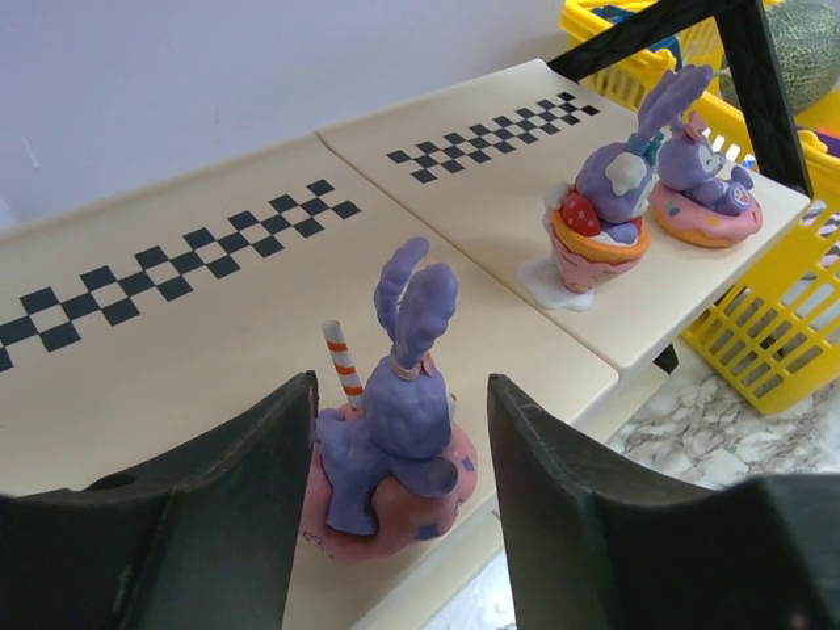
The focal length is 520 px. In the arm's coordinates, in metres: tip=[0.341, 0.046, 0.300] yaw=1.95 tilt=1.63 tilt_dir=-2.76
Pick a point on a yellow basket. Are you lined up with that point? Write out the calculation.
Yellow basket: pixel (768, 335)
Spot straight below the gripper: (401, 386)
Offset right in the picture ≈ 0.335 m
Offset up in the picture ≈ 0.215 m
Picture right, in the arm's axes = (cos(yaw), sin(yaw)) = (cos(1.95), sin(1.95)) = (-0.370, 0.929)
Picture up, in the arm's axes = (-sin(yaw), cos(yaw)) = (-0.929, -0.370)
Move = offset right × picture right + offset up × picture up = 0.335 × (-0.370, 0.929) + 0.215 × (-0.929, -0.370) = (-0.324, 0.232) m
Target = tip + move = (0.341, 0.046) + (-0.324, 0.232) = (0.017, 0.278) m
Length of the move = √((-0.324)² + 0.232²) = 0.398 m
Lined up (within 0.02 m)? 0.398 ≥ 0.02, so no
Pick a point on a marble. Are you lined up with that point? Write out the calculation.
Marble: pixel (696, 432)
Spot straight below the gripper: (401, 386)
Offset right in the picture ≈ 0.290 m
Offset up in the picture ≈ 0.165 m, ignoring height (the point only appears below the landing spot because of the viewpoint)
Picture right, in the arm's axes = (cos(yaw), sin(yaw)) = (cos(1.95), sin(1.95)) = (-0.370, 0.929)
Picture up, in the arm's axes = (-sin(yaw), cos(yaw)) = (-0.929, -0.370)
Move = offset right × picture right + offset up × picture up = 0.290 × (-0.370, 0.929) + 0.165 × (-0.929, -0.370) = (-0.261, 0.208) m
Target = tip + move = (0.341, 0.046) + (-0.261, 0.208) = (0.080, 0.254) m
Length of the move = √((-0.261)² + 0.208²) = 0.334 m
Lined up (within 0.02 m)? 0.334 ≥ 0.02, so no
